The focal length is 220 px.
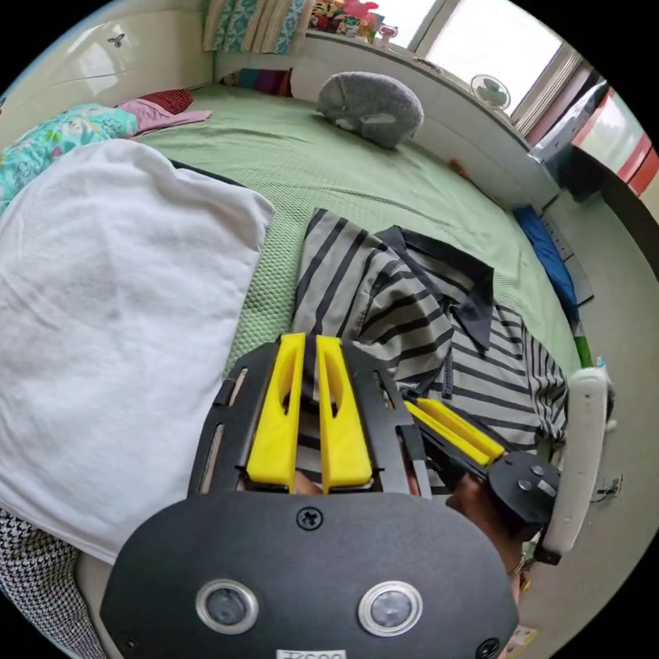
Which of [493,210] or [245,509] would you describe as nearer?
[245,509]

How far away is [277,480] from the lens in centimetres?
5.7

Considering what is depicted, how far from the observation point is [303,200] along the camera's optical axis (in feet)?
1.26

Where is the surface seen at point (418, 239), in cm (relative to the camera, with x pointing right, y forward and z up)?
(17.6, 40.4, 17.8)

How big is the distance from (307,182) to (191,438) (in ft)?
1.62

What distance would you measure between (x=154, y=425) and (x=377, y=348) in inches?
9.64

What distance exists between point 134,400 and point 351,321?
23.7 centimetres

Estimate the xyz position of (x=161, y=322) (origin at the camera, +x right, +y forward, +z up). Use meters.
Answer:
(-0.131, 0.144, 0.008)

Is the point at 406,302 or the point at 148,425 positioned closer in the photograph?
the point at 148,425

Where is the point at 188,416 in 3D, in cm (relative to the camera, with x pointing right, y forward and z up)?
(-10.2, 13.4, -6.2)

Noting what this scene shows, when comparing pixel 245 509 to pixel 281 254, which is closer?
pixel 245 509

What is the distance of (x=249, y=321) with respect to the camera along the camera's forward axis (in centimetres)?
25.9

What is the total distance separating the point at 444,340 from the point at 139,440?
355 mm

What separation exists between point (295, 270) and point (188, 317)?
172mm

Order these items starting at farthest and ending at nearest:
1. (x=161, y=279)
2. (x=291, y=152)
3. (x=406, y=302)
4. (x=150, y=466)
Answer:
(x=291, y=152) → (x=406, y=302) → (x=161, y=279) → (x=150, y=466)

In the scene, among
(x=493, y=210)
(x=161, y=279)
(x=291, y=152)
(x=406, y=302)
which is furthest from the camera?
(x=493, y=210)

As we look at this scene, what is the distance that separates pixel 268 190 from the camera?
37.0 cm

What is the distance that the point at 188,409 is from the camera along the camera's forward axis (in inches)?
5.33

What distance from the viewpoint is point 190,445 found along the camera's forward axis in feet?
0.41

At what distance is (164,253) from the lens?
15.3 cm

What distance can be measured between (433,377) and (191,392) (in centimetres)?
28.7

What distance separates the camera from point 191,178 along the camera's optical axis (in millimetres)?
176

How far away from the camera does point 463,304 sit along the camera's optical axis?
1.291 ft
